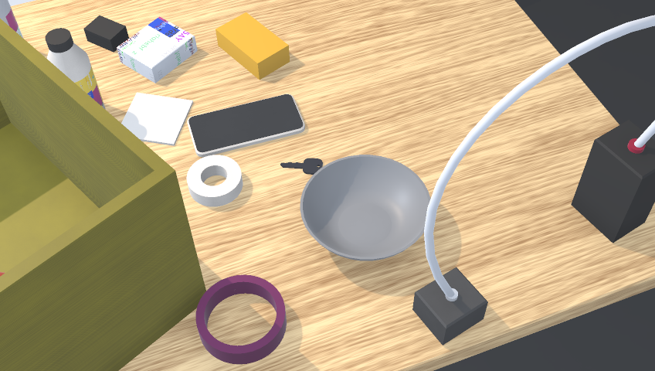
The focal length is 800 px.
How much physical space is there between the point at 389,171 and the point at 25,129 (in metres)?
0.459

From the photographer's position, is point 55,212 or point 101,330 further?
point 55,212

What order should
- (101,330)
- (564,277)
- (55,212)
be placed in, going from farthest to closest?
(55,212)
(564,277)
(101,330)

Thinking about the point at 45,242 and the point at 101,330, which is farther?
the point at 45,242

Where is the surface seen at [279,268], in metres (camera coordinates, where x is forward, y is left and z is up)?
(0.904, 0.054, -0.093)

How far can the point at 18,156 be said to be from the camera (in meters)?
1.011

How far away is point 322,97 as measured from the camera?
1.072 metres

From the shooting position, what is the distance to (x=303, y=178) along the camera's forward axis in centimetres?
98.5

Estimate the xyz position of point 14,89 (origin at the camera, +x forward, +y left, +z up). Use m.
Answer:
(0.924, 0.360, 0.111)

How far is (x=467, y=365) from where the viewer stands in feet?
5.907

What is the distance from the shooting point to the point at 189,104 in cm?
106.3

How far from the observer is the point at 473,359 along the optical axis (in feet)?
5.937

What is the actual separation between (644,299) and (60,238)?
1.585m

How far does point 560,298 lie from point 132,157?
0.477 meters

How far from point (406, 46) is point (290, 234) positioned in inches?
14.03

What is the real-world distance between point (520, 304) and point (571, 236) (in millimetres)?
114

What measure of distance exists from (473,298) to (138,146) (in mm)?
370

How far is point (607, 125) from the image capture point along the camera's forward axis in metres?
1.032

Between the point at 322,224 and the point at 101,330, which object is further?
the point at 322,224

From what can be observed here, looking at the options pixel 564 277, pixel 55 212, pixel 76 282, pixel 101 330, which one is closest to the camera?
pixel 76 282

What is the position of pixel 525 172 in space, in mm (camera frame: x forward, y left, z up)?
(985, -243, 16)

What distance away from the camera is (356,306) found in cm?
87.2

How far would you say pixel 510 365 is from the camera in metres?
1.798
